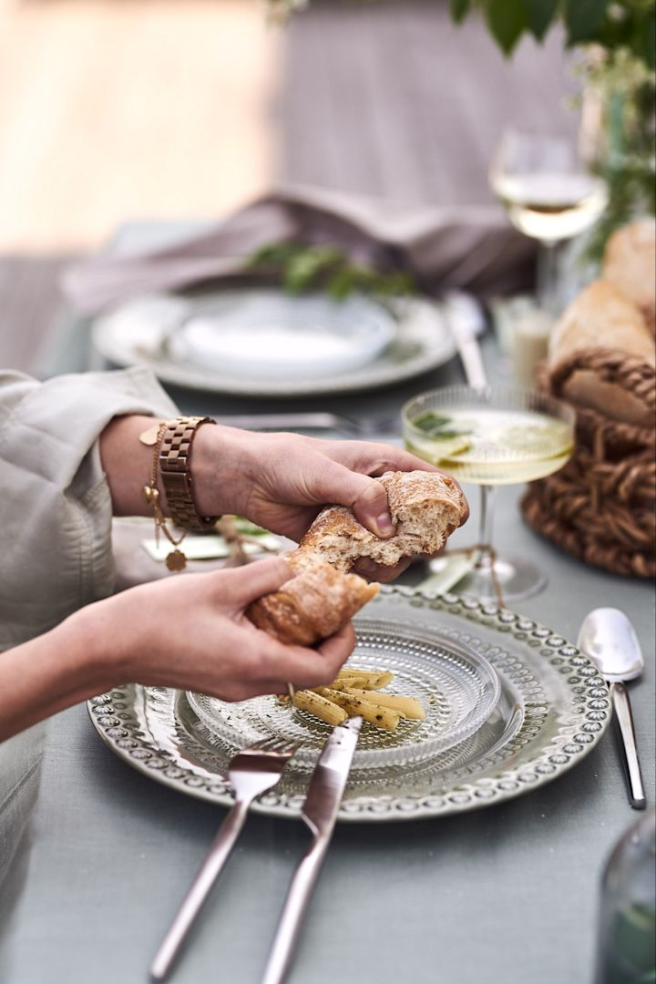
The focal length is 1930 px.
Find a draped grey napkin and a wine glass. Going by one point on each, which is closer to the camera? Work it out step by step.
Draped grey napkin: pixel (333, 222), depth ~ 175.9 cm
Wine glass: pixel (490, 463), depth ~ 114.9 cm
Compare the depths: 114.9 < 175.9
Answer: wine glass
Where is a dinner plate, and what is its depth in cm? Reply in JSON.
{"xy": [431, 786], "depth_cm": 91.5}
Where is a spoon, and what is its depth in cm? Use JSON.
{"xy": [618, 669], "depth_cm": 104.7}
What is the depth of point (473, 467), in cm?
115.2
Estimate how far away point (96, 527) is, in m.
1.114
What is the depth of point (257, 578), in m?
0.916
